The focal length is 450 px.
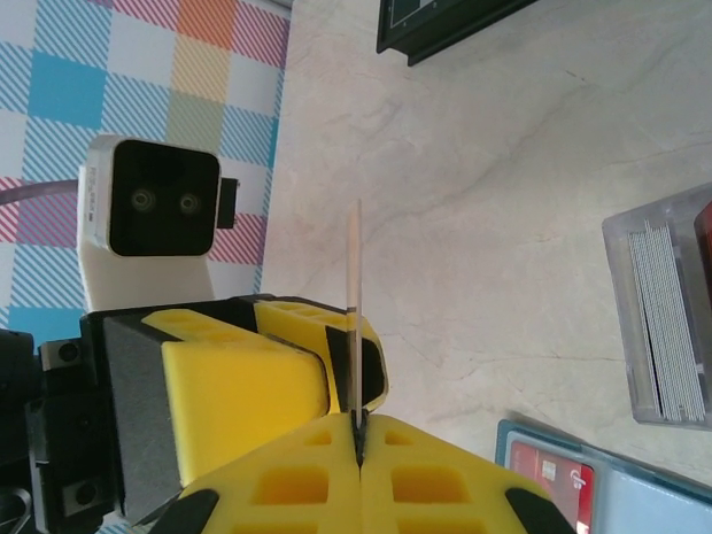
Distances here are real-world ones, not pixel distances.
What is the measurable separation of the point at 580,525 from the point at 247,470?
0.916 feet

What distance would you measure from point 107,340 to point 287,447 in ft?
0.297

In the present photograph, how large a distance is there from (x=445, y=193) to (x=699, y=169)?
0.193 m

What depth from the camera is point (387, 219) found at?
0.470 meters

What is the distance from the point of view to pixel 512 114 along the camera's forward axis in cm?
34.7

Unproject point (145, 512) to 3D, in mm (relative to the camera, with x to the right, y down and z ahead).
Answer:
(-59, 69, 125)

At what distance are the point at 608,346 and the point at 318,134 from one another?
458mm

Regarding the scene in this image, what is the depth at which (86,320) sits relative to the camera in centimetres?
14.6

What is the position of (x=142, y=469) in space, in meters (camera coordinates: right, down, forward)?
(-0.059, 0.056, 0.124)

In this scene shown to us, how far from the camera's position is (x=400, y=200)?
17.86 inches

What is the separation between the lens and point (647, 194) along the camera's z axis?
26.2 centimetres

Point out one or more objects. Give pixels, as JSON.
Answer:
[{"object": "card", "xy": [357, 292]}]

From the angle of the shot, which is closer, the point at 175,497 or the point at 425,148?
the point at 175,497

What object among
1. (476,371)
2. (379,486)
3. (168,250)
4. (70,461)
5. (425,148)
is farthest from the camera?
(425,148)

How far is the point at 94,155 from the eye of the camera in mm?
157

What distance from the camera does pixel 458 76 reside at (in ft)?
1.306

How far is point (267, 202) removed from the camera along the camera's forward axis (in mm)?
803

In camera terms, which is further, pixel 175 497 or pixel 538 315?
pixel 538 315
